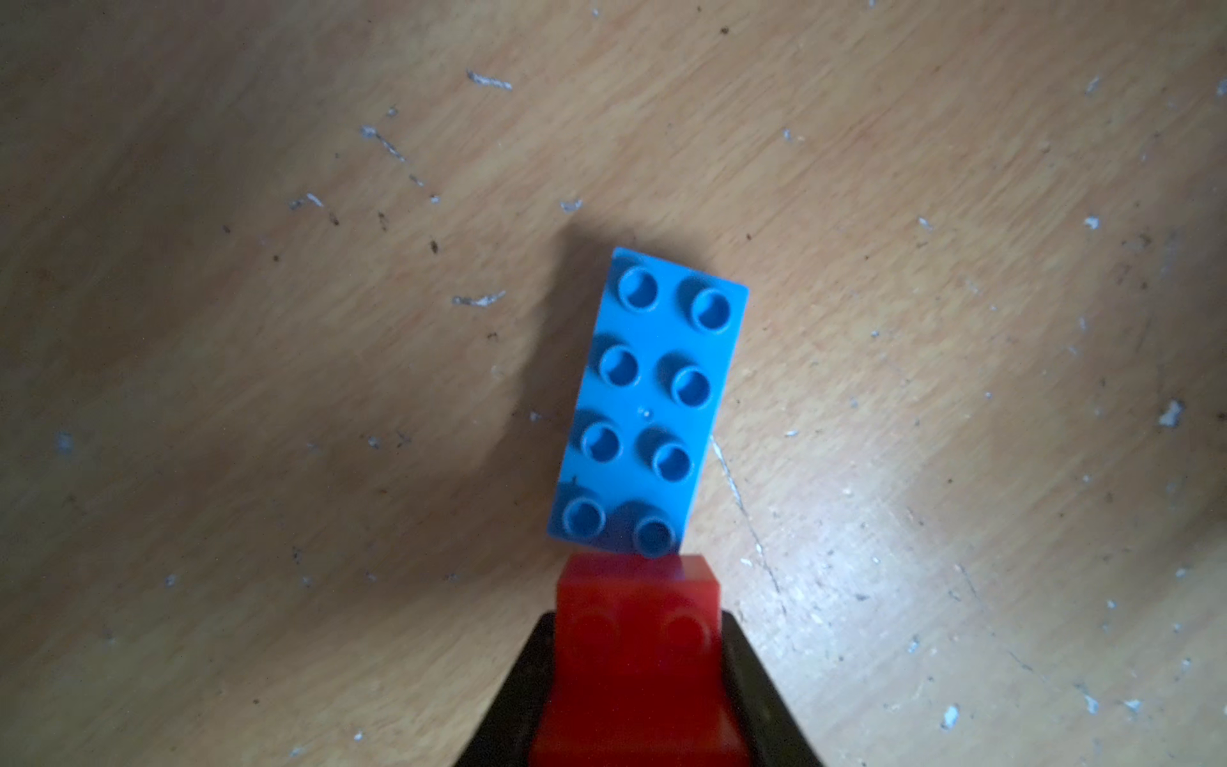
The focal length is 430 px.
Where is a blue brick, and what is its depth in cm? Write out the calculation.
Location: (666, 331)
Endpoints: (580, 390), (713, 425)
Size in pixels = sqrt((713 - 580)**2 + (425 - 390)**2) = 138 px
True size ~ 3.1 cm
Depth = focal length * true size / size in pixels = 430 * 3.1 / 138 = 9.7 cm
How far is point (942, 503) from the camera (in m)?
0.125
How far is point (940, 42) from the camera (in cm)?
11.3
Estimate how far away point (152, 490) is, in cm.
11.1
